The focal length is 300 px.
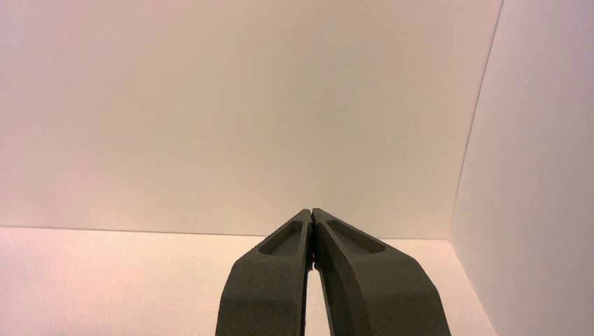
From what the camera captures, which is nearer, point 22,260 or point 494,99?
point 494,99

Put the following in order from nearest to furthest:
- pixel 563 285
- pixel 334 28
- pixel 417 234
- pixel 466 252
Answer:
pixel 563 285, pixel 334 28, pixel 466 252, pixel 417 234

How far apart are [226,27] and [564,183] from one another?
0.505m

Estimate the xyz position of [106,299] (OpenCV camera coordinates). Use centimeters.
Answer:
(-32.9, 23.0, 52.3)

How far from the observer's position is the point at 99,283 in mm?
556

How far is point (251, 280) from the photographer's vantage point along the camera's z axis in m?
0.074

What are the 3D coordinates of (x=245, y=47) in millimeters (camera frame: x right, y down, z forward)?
(-74, -194, 469)

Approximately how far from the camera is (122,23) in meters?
0.467

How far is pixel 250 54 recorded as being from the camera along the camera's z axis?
1.557 feet

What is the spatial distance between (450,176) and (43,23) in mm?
753

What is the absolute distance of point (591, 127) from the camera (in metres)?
0.331

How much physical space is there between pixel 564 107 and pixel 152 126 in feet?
2.006

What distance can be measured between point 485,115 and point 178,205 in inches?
23.79

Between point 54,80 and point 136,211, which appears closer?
point 54,80

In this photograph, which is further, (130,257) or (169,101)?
(130,257)

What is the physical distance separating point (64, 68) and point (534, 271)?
79.5cm

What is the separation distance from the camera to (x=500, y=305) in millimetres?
461

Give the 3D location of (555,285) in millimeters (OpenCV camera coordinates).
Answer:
(336, 149, 378)

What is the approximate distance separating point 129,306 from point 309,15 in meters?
0.570

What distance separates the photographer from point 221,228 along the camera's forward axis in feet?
2.132

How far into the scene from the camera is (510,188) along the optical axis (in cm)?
44.8

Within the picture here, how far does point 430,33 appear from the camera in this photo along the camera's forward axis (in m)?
0.468

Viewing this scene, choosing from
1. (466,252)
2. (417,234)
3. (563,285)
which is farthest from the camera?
(417,234)
